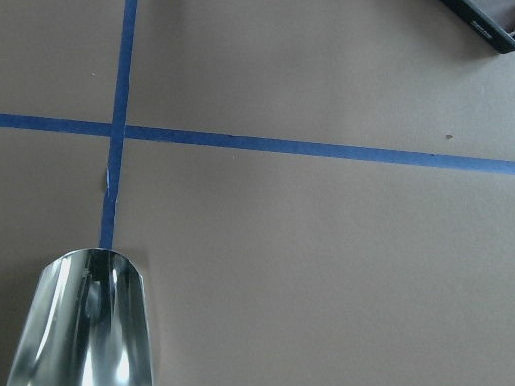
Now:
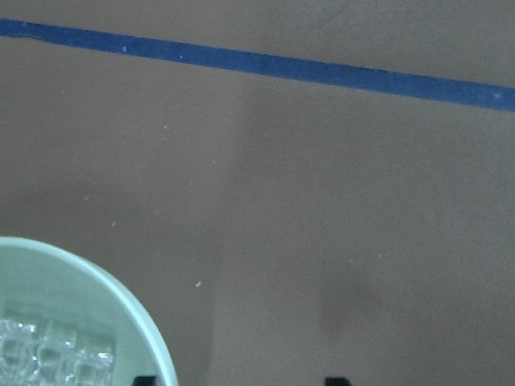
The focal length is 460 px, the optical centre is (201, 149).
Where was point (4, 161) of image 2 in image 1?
out of view
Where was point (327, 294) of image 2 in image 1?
out of view
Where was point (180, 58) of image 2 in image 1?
out of view
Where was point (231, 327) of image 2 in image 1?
out of view
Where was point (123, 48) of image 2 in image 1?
out of view
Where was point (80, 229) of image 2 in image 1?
out of view
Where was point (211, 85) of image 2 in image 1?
out of view
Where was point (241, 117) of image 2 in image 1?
out of view
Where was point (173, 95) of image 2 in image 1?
out of view
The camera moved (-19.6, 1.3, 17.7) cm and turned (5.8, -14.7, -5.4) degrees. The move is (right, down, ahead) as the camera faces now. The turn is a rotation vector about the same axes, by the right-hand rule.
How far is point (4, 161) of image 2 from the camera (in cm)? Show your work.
Same point in image 1: out of view, so can't triangulate
Estimated depth ≈ 24.3 cm
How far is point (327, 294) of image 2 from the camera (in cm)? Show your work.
Same point in image 1: out of view, so can't triangulate
Estimated depth ≈ 20.1 cm
